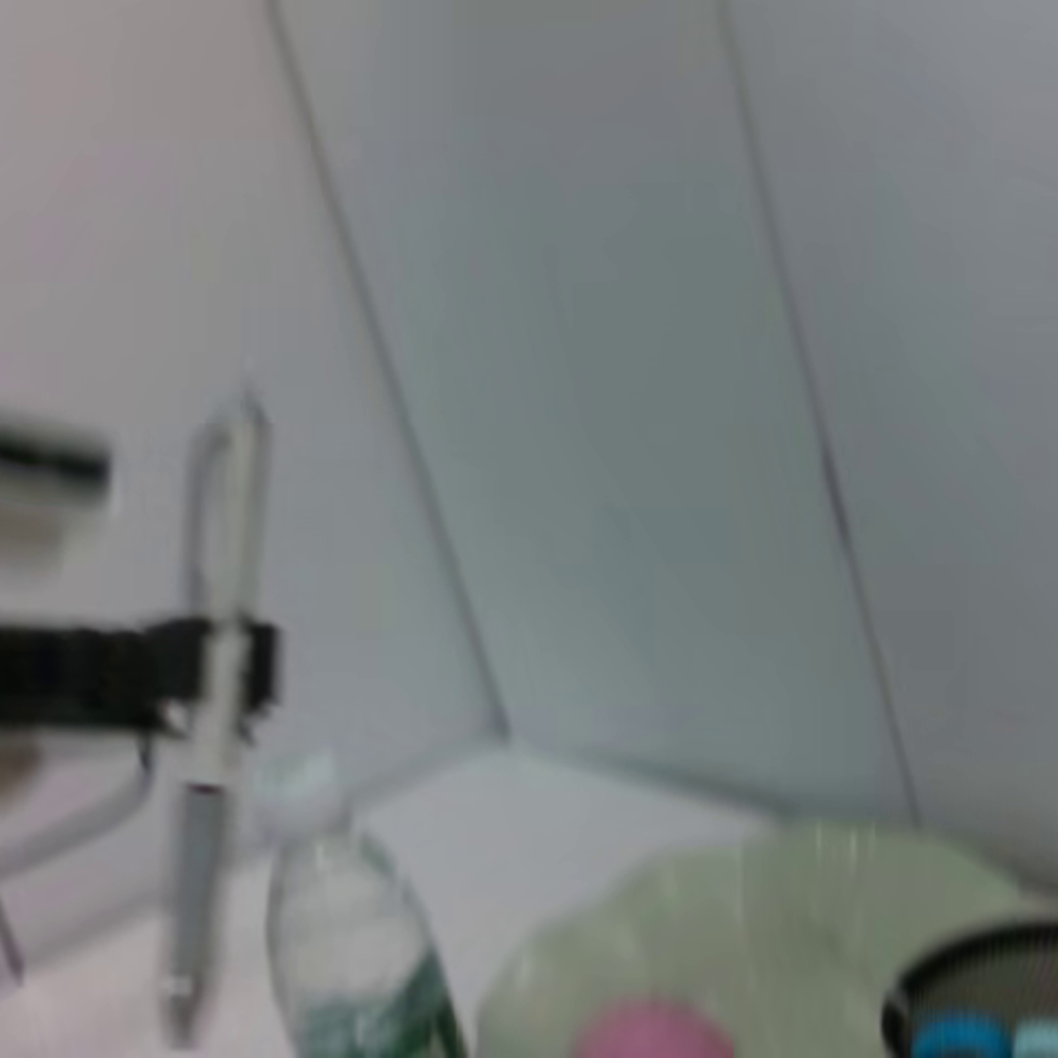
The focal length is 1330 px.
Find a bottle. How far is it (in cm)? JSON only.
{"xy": [355, 964], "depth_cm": 47.6}
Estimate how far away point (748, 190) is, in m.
0.630
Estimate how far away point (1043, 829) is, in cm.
60.8
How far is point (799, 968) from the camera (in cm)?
57.7
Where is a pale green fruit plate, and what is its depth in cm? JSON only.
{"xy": [785, 935], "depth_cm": 58.4}
